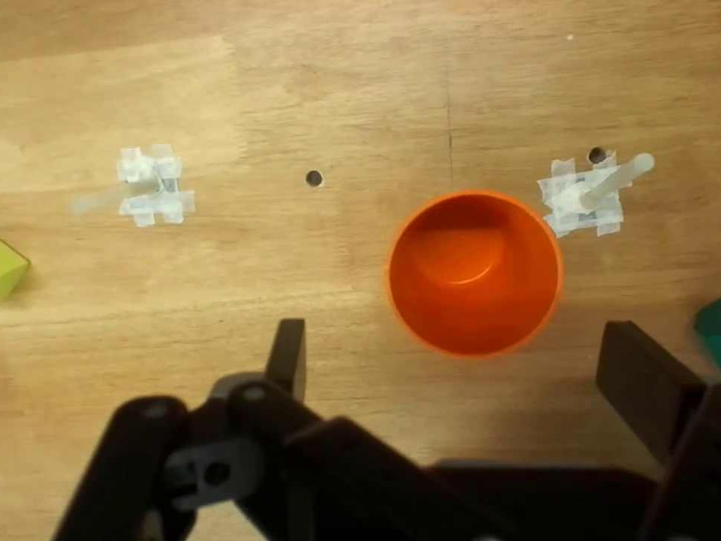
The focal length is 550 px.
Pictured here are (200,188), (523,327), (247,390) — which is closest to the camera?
(247,390)

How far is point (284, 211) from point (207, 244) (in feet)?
0.176

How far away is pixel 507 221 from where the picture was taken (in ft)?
0.974

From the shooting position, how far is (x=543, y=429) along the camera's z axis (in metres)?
0.350

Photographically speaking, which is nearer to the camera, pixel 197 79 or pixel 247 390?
pixel 247 390

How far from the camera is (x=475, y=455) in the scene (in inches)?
14.08

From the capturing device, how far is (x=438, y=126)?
30.9 centimetres

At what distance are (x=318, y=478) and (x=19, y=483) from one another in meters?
0.404

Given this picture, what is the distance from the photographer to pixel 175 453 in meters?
0.097

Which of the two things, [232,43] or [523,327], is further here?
[232,43]

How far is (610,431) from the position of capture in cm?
34.6

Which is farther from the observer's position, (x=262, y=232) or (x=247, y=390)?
(x=262, y=232)

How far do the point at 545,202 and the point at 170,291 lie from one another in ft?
0.769

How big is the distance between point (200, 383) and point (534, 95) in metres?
0.269

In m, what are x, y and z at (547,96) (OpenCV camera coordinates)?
(0.101, -0.094, 0.301)

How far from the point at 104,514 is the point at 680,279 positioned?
32.7 centimetres

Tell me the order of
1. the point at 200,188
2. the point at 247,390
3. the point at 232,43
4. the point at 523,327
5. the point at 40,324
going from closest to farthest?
the point at 247,390 < the point at 523,327 < the point at 232,43 < the point at 200,188 < the point at 40,324

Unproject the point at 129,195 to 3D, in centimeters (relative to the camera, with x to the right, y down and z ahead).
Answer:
(-14.1, -4.6, 33.4)

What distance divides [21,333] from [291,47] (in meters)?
0.257

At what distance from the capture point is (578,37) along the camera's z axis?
0.293m

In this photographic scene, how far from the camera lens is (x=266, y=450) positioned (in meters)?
0.102

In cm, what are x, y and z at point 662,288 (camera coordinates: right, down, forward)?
(17.3, 1.0, 32.2)

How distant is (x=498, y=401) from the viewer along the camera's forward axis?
34.8cm
